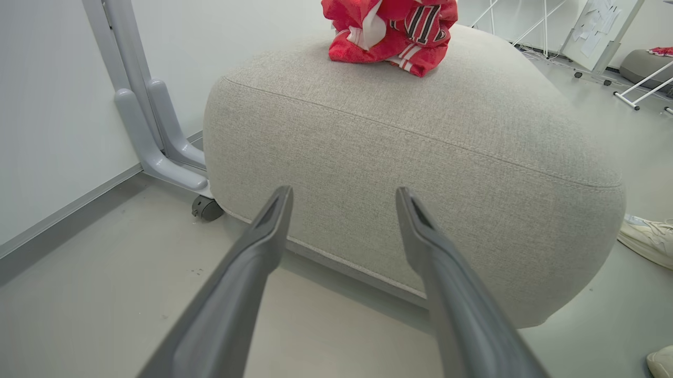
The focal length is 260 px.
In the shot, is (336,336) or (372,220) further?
(336,336)

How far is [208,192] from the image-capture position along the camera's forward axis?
50.9 centimetres

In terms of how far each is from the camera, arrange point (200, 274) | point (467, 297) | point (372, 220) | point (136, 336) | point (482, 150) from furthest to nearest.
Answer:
point (200, 274)
point (136, 336)
point (372, 220)
point (482, 150)
point (467, 297)

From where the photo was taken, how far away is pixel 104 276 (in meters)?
0.41

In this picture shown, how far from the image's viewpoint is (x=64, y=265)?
0.41 meters

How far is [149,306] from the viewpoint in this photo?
384 millimetres

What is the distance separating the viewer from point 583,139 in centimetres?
26.4

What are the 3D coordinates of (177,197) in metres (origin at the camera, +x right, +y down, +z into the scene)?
(-0.348, 0.032, 0.563)

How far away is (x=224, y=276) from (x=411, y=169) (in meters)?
0.23

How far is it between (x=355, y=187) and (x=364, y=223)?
5.0cm

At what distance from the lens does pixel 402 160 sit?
26.8 cm

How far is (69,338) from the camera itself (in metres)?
0.33

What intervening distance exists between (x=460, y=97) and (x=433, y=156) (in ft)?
0.29

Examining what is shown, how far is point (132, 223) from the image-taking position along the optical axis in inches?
19.50

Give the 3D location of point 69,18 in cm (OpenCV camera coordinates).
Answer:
(-38.4, -23.8, 34.4)

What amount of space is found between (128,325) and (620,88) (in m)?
3.01

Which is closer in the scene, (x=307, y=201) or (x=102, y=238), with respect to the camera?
(x=307, y=201)

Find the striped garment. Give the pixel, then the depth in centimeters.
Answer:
(391, 31), 31.7 centimeters
